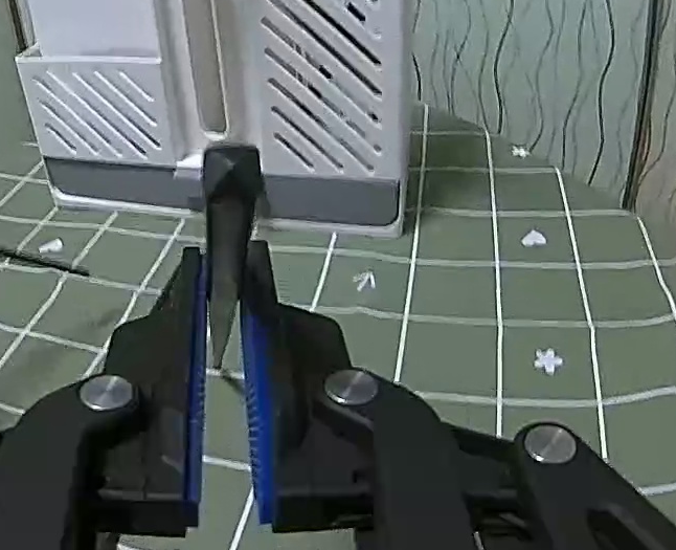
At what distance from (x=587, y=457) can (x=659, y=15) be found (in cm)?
59.2

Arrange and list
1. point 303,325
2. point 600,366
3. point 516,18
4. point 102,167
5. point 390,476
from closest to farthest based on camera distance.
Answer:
1. point 390,476
2. point 303,325
3. point 600,366
4. point 102,167
5. point 516,18

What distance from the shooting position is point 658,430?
262mm

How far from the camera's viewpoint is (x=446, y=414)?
0.933 ft

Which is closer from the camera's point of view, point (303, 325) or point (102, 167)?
point (303, 325)

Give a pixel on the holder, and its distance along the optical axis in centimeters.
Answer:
(224, 72), 33.3 centimeters

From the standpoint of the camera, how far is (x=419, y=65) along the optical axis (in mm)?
678

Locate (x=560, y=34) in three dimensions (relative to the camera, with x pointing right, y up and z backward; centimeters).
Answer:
(23.4, 22.7, -59.4)

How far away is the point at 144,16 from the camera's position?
33.1 cm

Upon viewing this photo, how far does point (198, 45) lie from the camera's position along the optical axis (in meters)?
0.33

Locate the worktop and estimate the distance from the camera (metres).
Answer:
(538, 304), 0.335 metres

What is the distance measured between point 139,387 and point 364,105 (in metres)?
0.27

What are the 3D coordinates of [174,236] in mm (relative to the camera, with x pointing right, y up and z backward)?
(-100, 23, -388)

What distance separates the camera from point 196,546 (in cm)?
23.5

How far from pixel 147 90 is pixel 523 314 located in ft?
0.80

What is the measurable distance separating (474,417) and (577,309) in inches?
3.58

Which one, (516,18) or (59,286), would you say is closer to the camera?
(59,286)

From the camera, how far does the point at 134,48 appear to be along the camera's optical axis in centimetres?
34.6

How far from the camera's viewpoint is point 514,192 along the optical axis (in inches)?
16.37
